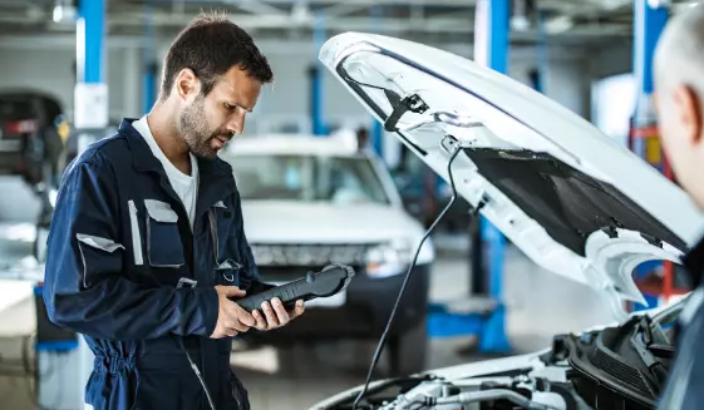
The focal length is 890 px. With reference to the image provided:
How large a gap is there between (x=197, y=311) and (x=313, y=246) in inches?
137

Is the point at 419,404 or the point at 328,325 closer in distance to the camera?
the point at 419,404

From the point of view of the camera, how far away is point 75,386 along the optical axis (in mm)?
4757

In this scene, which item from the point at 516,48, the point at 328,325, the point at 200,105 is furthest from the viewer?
the point at 516,48

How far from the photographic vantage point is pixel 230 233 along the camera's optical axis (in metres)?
2.34

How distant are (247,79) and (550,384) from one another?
49.9 inches

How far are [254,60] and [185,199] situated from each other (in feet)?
1.28

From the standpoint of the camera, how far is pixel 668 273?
19.4 feet

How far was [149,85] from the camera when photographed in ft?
50.1

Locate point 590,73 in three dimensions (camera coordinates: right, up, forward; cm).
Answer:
(598, 331, 2217)

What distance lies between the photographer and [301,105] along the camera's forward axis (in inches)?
829

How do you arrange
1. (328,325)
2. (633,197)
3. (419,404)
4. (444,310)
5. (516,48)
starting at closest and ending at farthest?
(633,197) → (419,404) → (328,325) → (444,310) → (516,48)

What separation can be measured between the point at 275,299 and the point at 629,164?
0.88 m

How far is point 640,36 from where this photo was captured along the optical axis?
22.5ft

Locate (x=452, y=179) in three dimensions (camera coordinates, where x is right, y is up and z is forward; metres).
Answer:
(0.28, 0.07, 2.46)

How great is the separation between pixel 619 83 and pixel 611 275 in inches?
764

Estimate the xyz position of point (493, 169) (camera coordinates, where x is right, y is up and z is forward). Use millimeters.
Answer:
(378, 94, 2359)

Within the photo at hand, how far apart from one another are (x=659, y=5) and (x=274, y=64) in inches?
584

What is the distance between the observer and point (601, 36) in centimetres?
2017

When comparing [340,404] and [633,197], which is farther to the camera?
[340,404]

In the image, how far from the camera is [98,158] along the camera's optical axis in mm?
2058

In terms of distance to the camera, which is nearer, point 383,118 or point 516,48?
point 383,118

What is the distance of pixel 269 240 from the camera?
5427 mm
